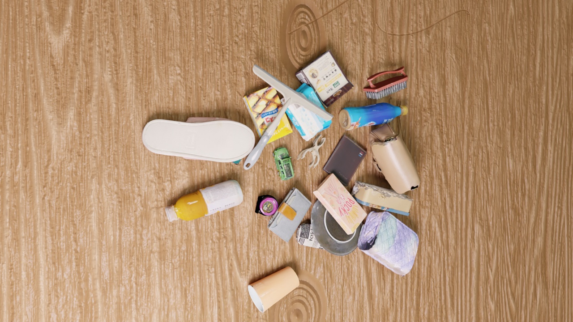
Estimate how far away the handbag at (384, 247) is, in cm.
120.1
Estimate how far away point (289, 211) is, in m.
1.086
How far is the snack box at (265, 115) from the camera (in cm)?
110.1
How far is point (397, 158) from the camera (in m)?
1.137
